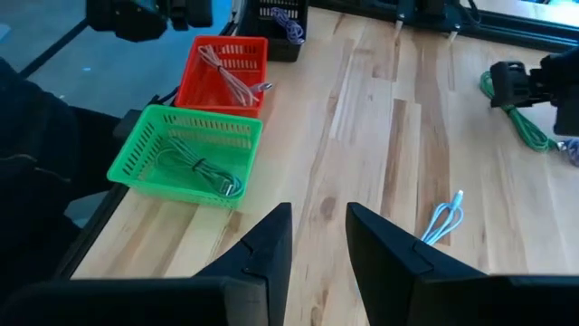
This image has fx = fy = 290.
Approach-axis distance from fingertips to the red basket located at x=204, y=94, please. 37.2 centimetres
The red basket located at x=204, y=94, left or right of the fingertips, and how much? left: 15.4 centimetres
